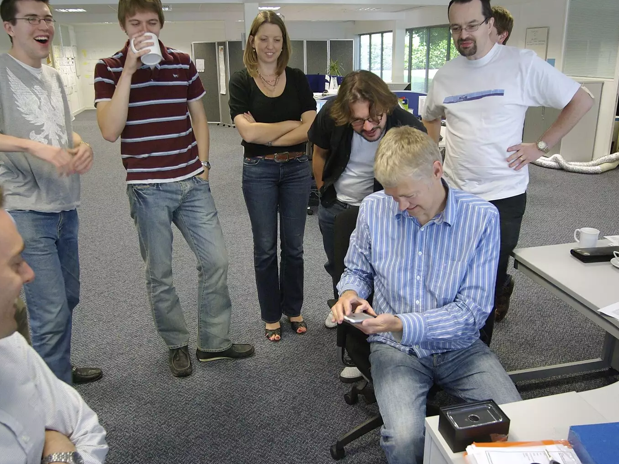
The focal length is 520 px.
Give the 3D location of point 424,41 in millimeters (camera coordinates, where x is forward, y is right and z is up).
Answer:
(12312, 2763, 4588)

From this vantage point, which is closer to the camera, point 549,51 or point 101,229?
point 101,229

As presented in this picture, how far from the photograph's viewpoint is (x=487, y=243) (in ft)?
5.16

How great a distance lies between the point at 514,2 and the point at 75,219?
28.1 feet

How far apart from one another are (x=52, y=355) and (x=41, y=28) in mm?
1171

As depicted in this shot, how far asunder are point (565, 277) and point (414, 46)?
12144mm

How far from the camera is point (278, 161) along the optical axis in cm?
233

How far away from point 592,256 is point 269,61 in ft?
5.06

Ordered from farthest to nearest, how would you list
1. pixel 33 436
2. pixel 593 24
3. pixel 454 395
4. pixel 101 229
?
pixel 593 24 > pixel 101 229 > pixel 454 395 > pixel 33 436

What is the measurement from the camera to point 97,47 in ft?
50.7

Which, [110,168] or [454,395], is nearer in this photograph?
[454,395]

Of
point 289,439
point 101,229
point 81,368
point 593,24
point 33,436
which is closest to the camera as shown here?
point 33,436

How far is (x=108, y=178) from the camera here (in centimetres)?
637

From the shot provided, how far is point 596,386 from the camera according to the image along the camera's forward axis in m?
2.32

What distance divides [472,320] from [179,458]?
1.19 m

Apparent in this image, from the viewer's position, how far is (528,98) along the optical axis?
84.6 inches

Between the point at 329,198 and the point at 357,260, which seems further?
the point at 329,198

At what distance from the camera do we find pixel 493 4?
8666 mm

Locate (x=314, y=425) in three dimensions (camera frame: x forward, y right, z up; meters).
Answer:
(2.08, 0.02, -0.78)

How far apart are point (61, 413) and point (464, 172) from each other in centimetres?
176

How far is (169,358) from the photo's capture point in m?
2.44

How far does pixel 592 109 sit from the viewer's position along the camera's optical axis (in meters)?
6.63

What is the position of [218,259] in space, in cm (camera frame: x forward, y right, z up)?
(227, -40, -12)
